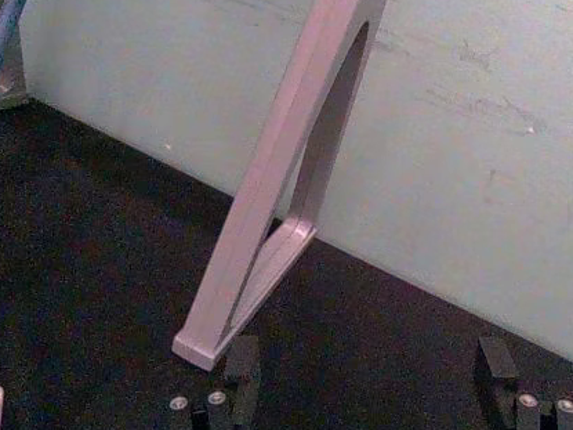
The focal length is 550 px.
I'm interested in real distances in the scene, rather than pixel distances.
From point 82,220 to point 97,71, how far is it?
0.159 m

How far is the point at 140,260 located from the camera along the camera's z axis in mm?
368

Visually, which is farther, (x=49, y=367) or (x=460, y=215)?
(x=460, y=215)

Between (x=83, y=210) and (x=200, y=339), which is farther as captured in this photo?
(x=83, y=210)

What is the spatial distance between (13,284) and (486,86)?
0.322 metres

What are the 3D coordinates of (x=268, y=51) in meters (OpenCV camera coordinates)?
(-0.013, -0.126, 0.416)

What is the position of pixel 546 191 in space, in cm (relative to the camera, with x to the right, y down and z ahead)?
(18.9, -1.7, 37.8)

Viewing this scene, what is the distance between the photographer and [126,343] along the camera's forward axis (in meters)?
0.310

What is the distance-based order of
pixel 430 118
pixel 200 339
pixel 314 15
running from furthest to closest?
pixel 430 118
pixel 200 339
pixel 314 15

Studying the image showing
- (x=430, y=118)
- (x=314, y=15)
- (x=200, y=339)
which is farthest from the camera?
(x=430, y=118)

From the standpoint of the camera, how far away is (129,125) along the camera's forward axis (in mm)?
488

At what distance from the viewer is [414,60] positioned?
376 millimetres

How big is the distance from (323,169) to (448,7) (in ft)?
0.463

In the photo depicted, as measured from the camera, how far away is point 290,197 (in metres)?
0.456

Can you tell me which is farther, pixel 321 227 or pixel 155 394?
pixel 321 227

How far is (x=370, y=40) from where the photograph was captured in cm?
30.8

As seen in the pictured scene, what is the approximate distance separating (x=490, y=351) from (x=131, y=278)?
0.829ft

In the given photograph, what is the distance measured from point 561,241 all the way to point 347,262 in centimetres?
16.3

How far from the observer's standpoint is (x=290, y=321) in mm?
360

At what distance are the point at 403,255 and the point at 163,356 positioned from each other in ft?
0.687

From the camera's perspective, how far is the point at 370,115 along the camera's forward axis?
1.318 feet

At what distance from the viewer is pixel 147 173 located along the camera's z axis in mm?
459

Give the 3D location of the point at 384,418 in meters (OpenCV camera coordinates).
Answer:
(0.057, 0.117, 0.315)
